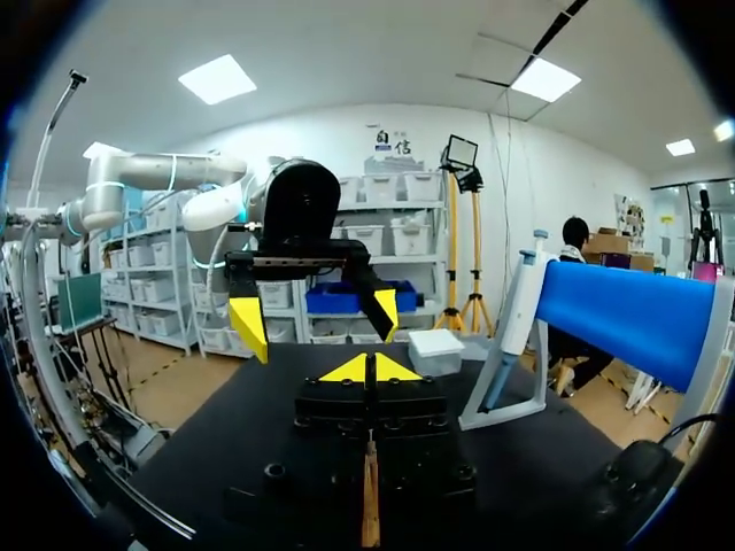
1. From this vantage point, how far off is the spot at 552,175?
224.3 cm.
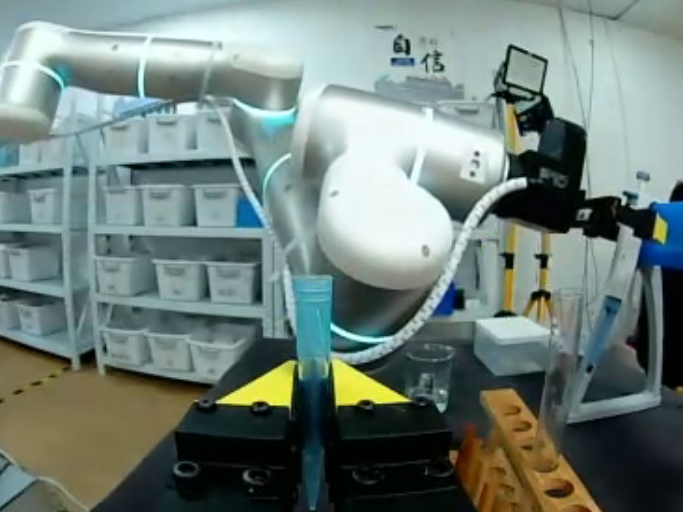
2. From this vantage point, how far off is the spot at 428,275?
24.9 cm.
